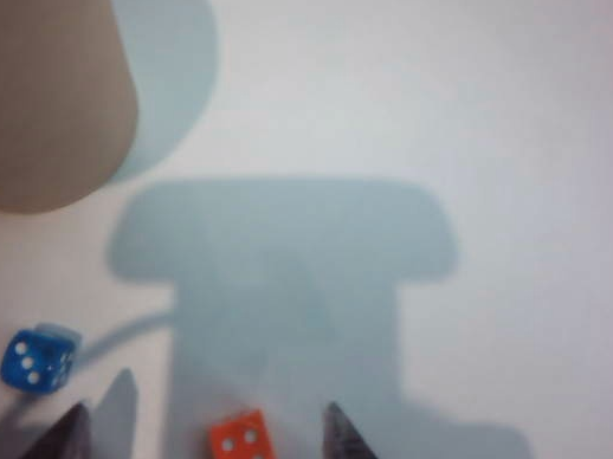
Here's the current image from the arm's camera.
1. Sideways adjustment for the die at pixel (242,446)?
right 0.006 meters
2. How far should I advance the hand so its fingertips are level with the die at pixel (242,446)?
0.008 meters
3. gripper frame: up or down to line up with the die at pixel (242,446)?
down
